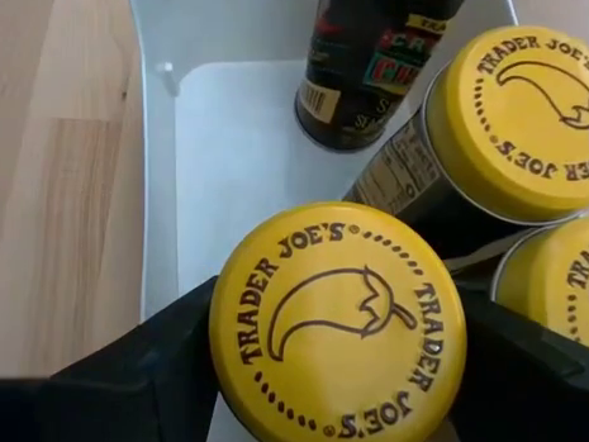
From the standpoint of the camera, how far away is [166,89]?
0.653ft

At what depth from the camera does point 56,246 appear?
0.180 metres

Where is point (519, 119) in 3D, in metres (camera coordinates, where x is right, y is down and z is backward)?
(0.048, -0.022, -0.089)

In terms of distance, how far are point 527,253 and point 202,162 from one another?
148 mm

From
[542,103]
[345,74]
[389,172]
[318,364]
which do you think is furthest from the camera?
[345,74]

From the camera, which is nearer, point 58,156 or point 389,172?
point 389,172

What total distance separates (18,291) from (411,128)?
17.2cm

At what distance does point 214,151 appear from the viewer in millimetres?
198

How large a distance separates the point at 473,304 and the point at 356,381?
0.107 feet

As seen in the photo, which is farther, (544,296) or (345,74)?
(345,74)

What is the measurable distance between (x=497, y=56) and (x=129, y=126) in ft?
0.543

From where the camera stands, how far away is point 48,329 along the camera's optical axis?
0.170 m

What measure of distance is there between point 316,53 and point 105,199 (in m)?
0.114

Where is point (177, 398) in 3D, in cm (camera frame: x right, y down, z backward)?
(-1.9, 2.8, -6.5)

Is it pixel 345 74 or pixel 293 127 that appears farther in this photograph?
pixel 293 127

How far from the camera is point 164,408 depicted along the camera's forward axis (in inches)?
2.34

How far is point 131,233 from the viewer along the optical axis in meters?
0.184

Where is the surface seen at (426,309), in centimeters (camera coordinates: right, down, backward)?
(2.3, 1.5, -7.2)

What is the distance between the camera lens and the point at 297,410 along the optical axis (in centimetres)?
6.5

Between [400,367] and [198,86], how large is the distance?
0.179 meters

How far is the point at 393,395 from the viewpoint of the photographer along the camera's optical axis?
66mm

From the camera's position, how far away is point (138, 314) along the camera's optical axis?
0.577 ft

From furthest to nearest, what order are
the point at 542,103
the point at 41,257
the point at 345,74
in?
the point at 41,257
the point at 345,74
the point at 542,103
